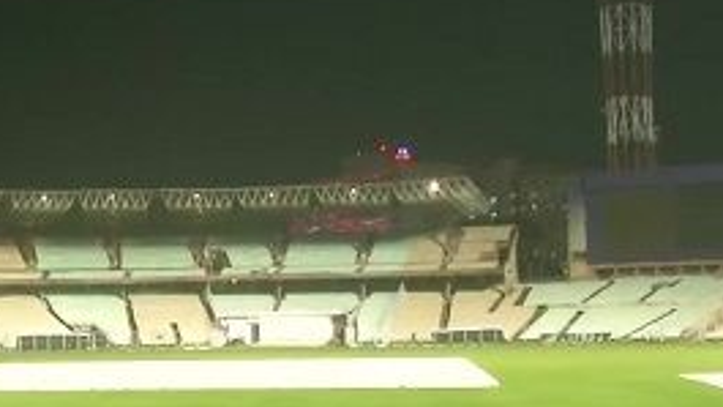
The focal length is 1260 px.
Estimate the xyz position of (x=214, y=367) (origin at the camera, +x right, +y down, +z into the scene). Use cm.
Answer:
(-736, 817, 6235)

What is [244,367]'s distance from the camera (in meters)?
61.6

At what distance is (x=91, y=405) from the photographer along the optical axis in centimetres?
3917

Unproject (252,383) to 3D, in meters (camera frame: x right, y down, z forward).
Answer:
(-4.25, 6.99, 48.61)

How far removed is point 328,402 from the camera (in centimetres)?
3920

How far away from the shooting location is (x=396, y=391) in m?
43.4

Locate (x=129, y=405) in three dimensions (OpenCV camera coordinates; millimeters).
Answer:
(-7306, 6364, 39131)

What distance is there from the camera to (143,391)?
4478 centimetres

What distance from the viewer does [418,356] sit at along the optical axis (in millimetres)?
72006

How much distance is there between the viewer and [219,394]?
1704 inches

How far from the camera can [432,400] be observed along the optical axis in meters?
40.2

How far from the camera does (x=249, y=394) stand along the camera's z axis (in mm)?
43034
